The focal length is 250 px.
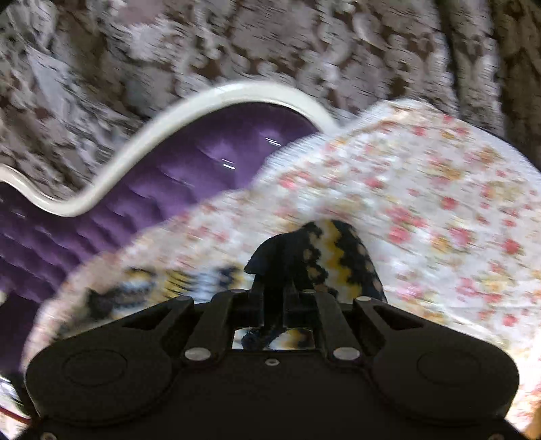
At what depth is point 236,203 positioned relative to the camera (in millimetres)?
467

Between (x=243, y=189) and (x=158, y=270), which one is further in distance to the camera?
(x=243, y=189)

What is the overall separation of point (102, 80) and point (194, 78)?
7.81 inches

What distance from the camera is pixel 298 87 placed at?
0.447 metres

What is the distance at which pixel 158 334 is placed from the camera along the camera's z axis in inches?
2.44

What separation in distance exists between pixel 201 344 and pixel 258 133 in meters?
0.449

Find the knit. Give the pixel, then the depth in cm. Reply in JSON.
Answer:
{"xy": [162, 284], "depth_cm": 36.8}

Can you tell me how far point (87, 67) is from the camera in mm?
323

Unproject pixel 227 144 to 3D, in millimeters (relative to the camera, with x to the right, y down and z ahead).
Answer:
(-91, -153, 465)

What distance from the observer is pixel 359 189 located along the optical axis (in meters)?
0.349

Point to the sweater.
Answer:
(338, 250)

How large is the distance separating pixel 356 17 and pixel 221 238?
471 millimetres

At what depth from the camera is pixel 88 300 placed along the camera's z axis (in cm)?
44.7

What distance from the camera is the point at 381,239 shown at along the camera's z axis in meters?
0.273

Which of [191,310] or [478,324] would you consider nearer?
[191,310]

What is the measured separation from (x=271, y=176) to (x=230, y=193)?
9.3 cm

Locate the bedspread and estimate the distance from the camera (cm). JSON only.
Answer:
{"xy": [423, 190], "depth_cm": 29.4}

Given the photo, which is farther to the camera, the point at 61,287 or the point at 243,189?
the point at 61,287

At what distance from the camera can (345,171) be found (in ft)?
1.280

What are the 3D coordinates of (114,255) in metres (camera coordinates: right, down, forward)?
(-0.411, 0.080, 0.552)
